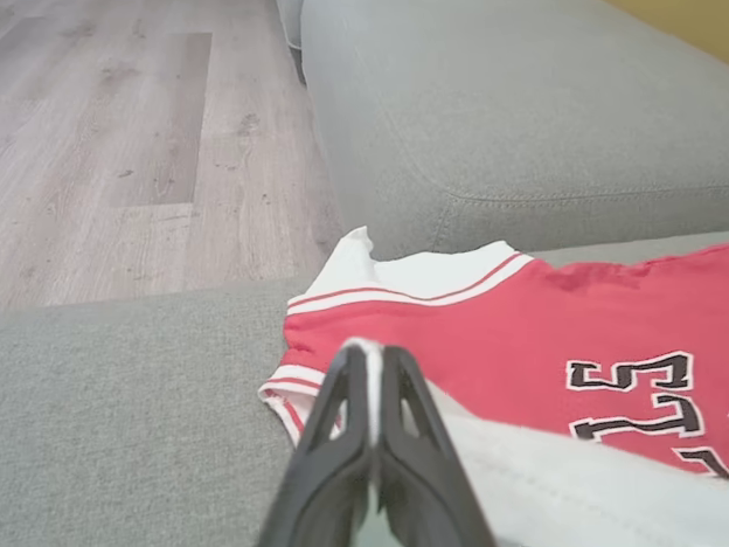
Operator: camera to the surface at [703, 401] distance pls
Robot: 26.5 centimetres
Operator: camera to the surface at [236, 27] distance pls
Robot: 216.0 centimetres
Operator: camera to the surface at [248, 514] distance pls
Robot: 22.0 centimetres
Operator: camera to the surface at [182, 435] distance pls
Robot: 25.5 centimetres
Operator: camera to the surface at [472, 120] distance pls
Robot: 61.4 centimetres
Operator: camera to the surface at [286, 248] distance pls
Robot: 104.0 centimetres
